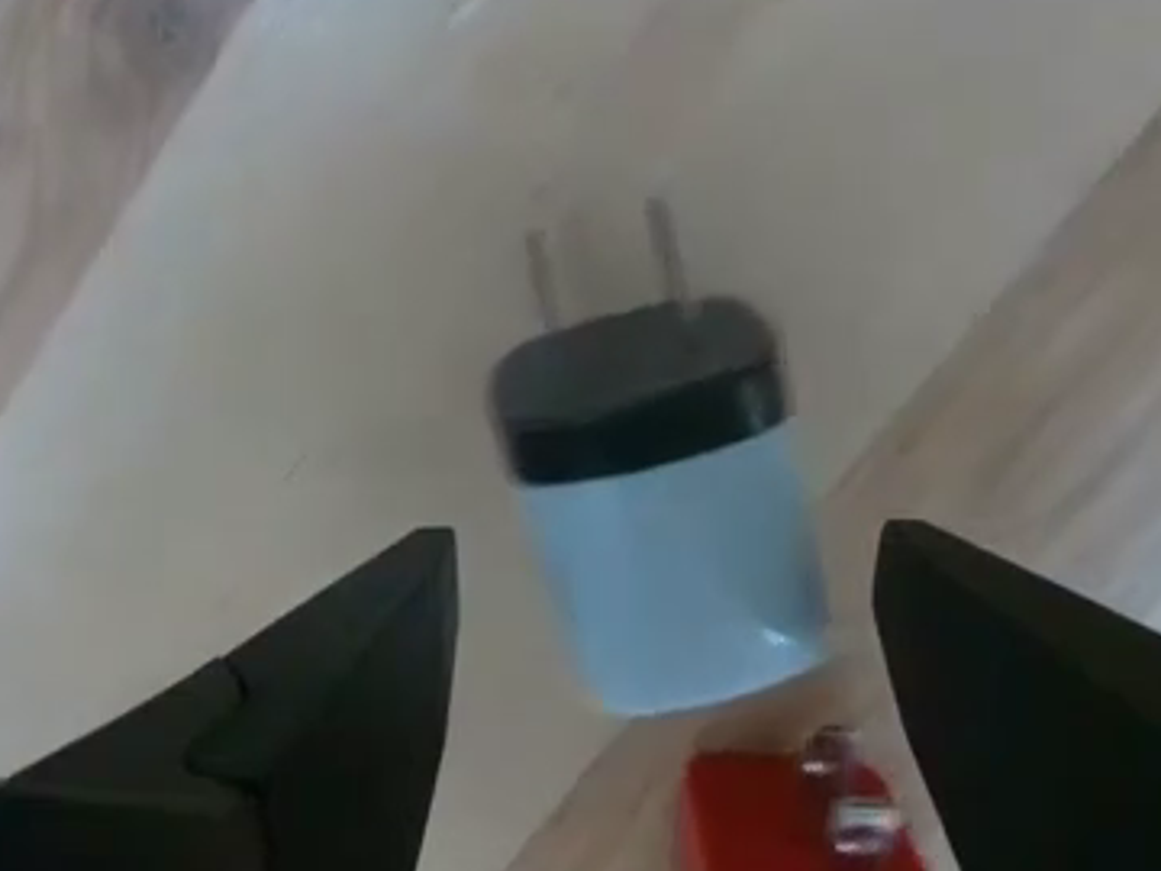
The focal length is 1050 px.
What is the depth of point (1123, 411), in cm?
13.1
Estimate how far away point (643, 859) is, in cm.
14.8
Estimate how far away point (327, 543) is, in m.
0.131
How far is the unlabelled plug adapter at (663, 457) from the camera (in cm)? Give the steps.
Actual size ~ 2.6 cm
Edges: (525, 496), (789, 422)
Size in pixels = sqrt((789 - 525)**2 + (496 - 422)**2) = 274 px
Depth = focal length * actual size / size in pixels = 1050 * 2.6 / 274 = 10.0 cm
